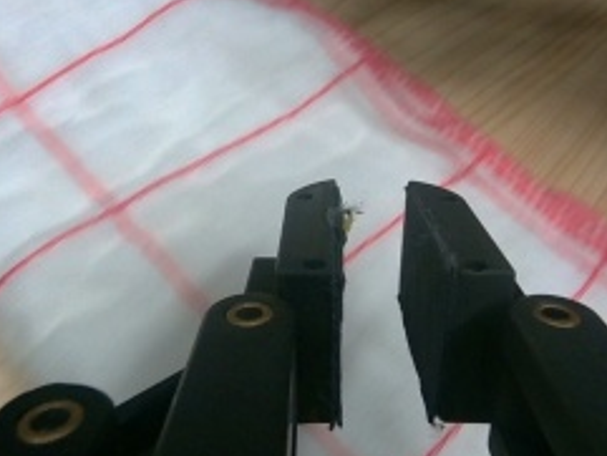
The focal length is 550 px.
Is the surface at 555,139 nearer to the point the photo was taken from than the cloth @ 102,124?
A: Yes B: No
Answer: B: No
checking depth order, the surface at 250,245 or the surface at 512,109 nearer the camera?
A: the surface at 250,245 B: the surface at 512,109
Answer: A: the surface at 250,245
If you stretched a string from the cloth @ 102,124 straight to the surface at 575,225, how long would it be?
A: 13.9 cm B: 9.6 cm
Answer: A: 13.9 cm
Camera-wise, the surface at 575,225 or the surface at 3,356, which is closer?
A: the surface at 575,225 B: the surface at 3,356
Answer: B: the surface at 3,356
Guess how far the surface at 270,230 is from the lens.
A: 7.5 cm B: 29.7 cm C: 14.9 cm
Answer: C: 14.9 cm
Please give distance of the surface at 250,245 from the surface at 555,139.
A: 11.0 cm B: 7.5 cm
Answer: A: 11.0 cm
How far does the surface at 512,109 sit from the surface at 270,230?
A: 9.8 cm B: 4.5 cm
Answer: A: 9.8 cm
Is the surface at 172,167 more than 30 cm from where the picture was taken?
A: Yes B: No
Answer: B: No
